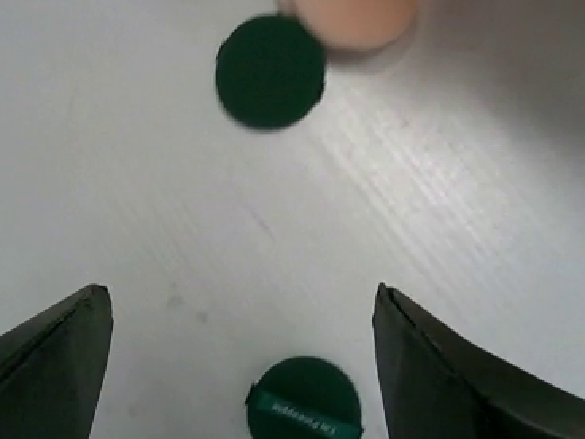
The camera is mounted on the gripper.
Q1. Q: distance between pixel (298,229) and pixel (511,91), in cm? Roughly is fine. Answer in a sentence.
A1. Pixel (511,91) lies at a distance from pixel (298,229) of about 12 centimetres.

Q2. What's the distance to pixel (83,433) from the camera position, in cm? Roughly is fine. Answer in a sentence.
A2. Pixel (83,433) is at a depth of 13 centimetres.

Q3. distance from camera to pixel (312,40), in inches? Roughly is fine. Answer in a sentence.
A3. From the lens, pixel (312,40) is about 11 inches away.

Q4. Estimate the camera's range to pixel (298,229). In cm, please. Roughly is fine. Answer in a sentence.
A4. The depth of pixel (298,229) is 30 centimetres.

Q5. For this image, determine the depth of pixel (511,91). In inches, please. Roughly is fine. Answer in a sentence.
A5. From the lens, pixel (511,91) is about 12 inches away.

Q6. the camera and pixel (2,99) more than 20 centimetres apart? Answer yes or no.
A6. yes

